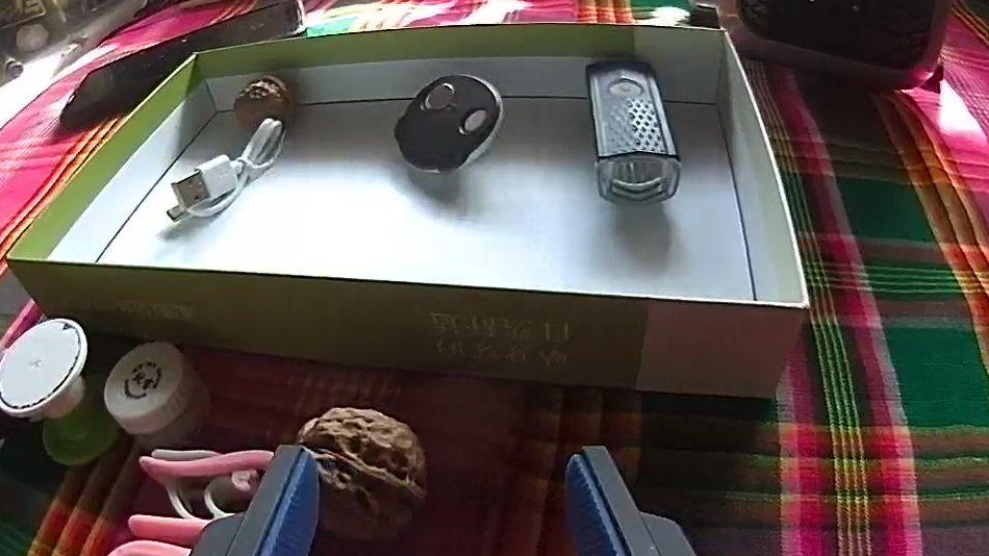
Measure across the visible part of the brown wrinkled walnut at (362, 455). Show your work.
Real span ~ 2.9 cm
Edges: (350, 408), (385, 539)
Span in the image = sqrt((385 - 350)**2 + (539 - 408)**2) = 136 px
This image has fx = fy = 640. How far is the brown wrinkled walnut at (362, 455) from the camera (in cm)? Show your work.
Depth = focal length * real span / span in the image = 640 * 2.9 / 136 = 13.6 cm
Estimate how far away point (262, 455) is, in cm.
14.2
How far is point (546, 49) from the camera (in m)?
0.242
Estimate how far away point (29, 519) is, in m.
0.159
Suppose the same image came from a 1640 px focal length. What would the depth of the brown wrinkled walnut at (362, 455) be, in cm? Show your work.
Depth = focal length * real span / span in the image = 1640 * 2.9 / 136 = 35.0 cm
